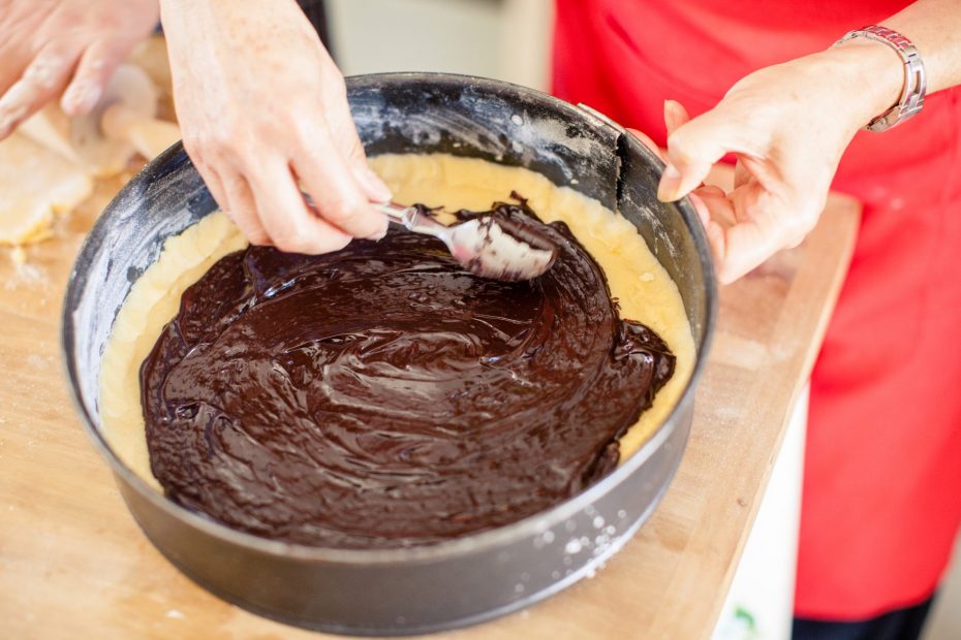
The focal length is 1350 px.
For this image, determine the depth of the smeared chocolate on pan located at (x=393, y=389). No need to be exact. Approx. 577 mm
Say the depth of the metal spoon located at (x=481, y=245). No need to be exact. Approx. 612 mm
Please report the distance between the lens and the rolling pin located at (x=107, y=126). No need to be exact. Approx. 716 mm
